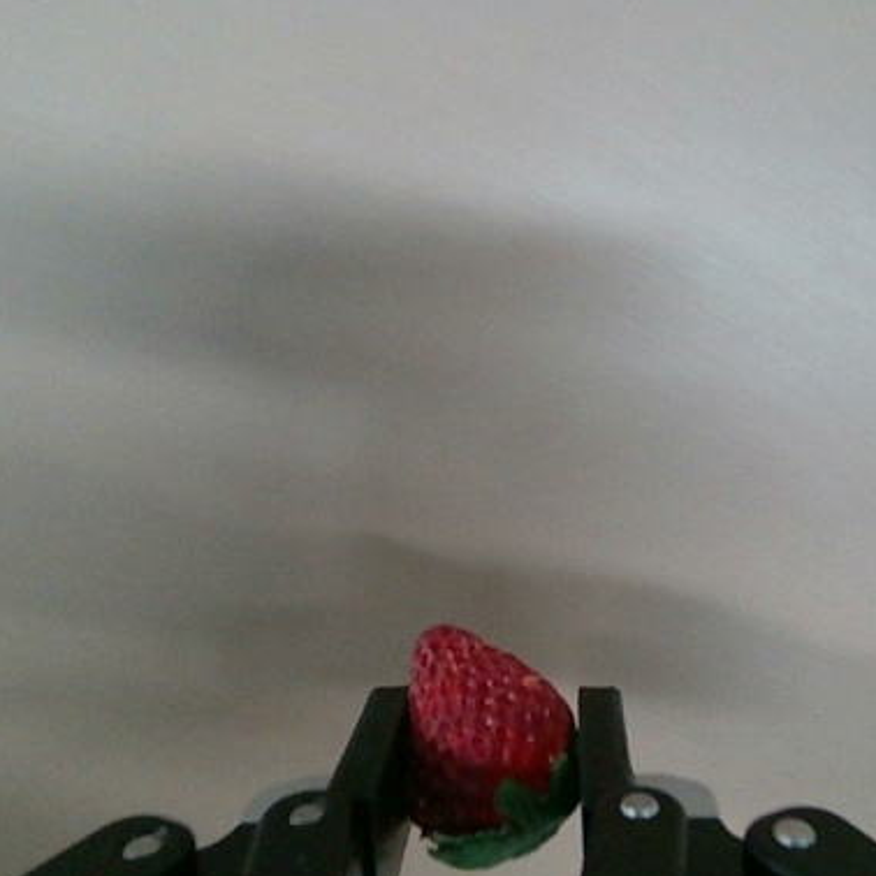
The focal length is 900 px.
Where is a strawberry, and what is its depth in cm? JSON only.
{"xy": [494, 784], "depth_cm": 13.2}
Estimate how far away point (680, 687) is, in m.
0.206
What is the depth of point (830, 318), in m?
0.192
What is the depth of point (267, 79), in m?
0.185
